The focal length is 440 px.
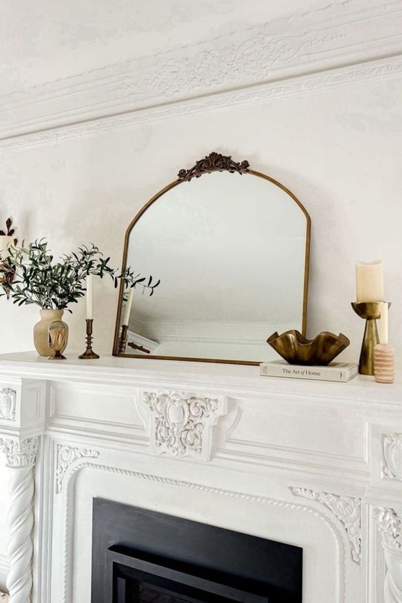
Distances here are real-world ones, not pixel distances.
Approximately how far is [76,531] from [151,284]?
1.10 m

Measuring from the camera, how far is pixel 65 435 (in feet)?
6.22

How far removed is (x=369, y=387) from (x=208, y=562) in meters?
0.92

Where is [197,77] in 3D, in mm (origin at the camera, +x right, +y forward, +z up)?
(-13, 1853, 933)

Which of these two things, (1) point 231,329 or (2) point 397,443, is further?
(1) point 231,329

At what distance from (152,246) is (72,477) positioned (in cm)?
104

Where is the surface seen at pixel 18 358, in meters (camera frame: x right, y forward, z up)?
(-0.73, 1.78, -0.23)

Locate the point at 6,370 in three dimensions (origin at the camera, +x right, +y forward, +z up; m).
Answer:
(-0.75, 1.72, -0.27)

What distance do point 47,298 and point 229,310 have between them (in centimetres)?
74

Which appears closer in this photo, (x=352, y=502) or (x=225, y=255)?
(x=352, y=502)

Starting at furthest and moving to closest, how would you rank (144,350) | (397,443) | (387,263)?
1. (144,350)
2. (387,263)
3. (397,443)

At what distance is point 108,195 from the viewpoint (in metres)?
2.04

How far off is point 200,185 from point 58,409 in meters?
1.13

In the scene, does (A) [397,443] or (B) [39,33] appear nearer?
(A) [397,443]

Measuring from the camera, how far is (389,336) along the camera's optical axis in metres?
1.48

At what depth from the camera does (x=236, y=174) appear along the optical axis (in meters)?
1.74

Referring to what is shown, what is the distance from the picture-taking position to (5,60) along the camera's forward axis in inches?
77.2

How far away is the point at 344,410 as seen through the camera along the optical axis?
1335 millimetres

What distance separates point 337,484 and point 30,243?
5.75 ft

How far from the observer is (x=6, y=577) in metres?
2.16

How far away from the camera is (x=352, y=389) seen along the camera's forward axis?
1171 millimetres

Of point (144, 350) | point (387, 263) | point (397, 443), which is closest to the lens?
point (397, 443)

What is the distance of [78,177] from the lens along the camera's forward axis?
2133 millimetres
